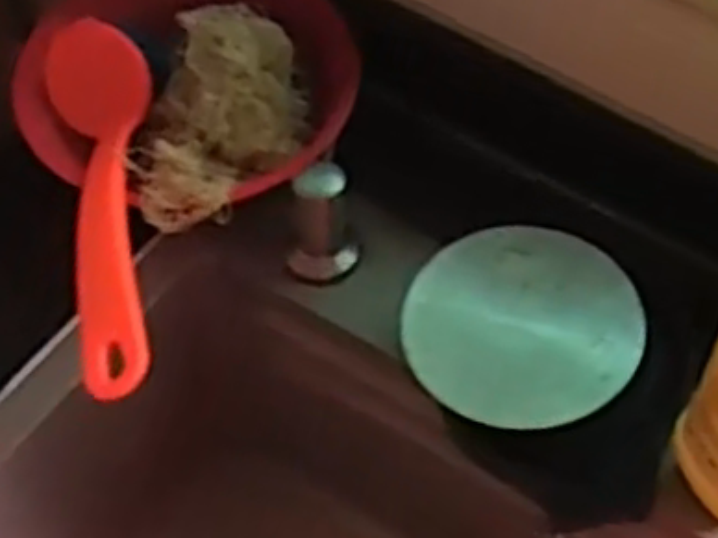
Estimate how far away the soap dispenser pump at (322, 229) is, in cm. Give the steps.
Edge pixels: (329, 160), (319, 284)
True size ≈ 6.4 cm
Apparent size = √((329 − 319)² + (284 − 160)²) = 124 px
Focal length ≈ 1180 px
Depth = focal length × true size / apparent size = 1180 × 6.4 / 124 = 60.9 cm
